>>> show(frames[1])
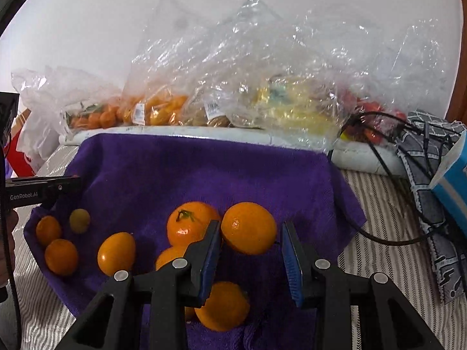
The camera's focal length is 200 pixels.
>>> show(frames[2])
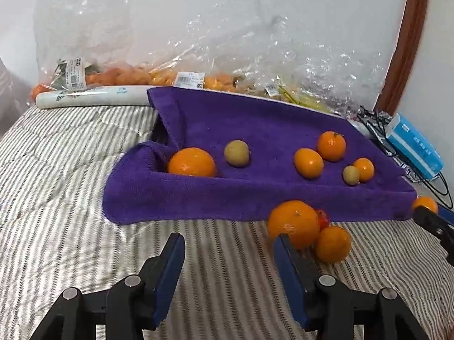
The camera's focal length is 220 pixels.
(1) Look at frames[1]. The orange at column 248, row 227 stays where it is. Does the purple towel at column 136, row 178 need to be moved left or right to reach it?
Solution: Right.
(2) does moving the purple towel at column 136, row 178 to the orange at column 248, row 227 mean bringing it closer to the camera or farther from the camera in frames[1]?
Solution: Closer.
